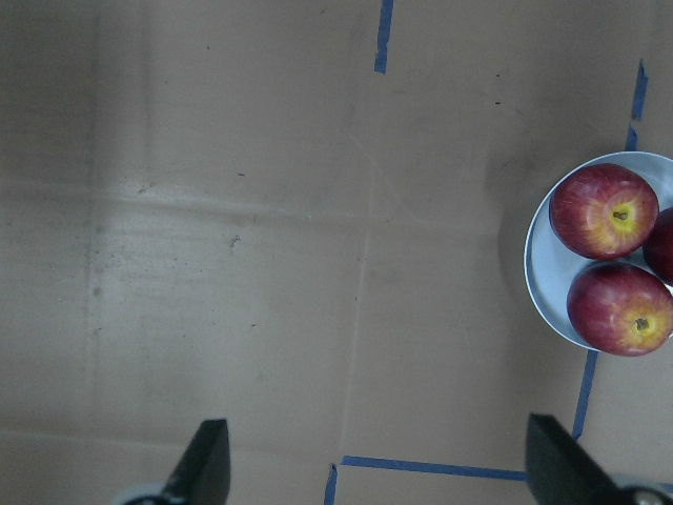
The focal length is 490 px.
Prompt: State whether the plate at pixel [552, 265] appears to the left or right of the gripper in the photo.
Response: right

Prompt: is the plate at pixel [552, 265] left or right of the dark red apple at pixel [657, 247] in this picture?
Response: left

